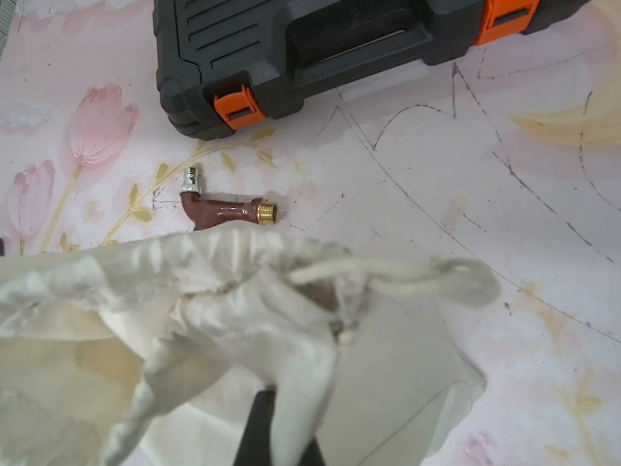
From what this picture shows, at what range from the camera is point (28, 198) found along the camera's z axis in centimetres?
41.2

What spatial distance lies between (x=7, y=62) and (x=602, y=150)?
0.757 meters

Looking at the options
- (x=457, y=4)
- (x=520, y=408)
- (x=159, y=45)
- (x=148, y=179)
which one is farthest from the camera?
(x=148, y=179)

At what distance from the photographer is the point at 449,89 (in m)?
0.312

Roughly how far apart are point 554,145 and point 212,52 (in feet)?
0.966

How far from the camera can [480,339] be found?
27.9 cm

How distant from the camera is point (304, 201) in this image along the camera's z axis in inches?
12.81

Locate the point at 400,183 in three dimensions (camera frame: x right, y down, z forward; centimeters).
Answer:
(7.9, -4.2, 30.9)

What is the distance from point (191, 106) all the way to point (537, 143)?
0.971 ft

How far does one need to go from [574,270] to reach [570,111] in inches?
4.70

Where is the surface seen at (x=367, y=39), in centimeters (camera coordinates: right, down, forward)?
(4.9, -16.4, 30.0)

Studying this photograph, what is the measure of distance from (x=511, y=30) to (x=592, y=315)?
0.213 meters

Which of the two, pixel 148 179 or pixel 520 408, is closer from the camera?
pixel 520 408

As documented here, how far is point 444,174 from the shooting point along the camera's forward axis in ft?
0.991

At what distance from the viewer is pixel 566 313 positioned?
0.270m

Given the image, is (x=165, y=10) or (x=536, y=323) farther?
(x=165, y=10)

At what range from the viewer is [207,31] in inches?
11.22

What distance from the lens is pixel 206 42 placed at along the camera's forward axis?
11.14 inches

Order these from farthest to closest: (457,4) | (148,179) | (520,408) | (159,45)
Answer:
(148,179) → (159,45) → (520,408) → (457,4)

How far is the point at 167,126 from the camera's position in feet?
1.233

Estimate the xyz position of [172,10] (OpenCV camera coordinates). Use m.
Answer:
(-0.133, -0.200, 0.298)

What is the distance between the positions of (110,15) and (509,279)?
56.1cm

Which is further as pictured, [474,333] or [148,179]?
[148,179]
